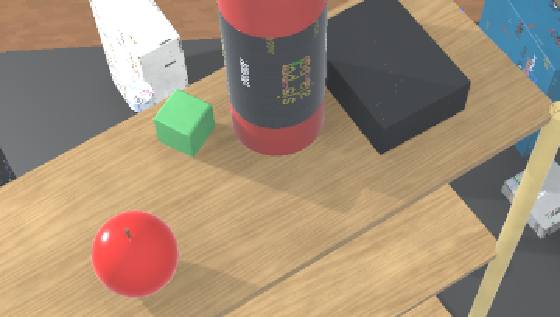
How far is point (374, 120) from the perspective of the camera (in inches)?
29.48

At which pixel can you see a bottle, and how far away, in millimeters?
[273, 3], 618 millimeters

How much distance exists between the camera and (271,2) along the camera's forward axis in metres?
0.62

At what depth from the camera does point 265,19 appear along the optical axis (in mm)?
632

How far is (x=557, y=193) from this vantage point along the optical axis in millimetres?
1305

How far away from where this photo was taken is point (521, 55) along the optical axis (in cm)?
126.7

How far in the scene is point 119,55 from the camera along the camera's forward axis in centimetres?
129.7
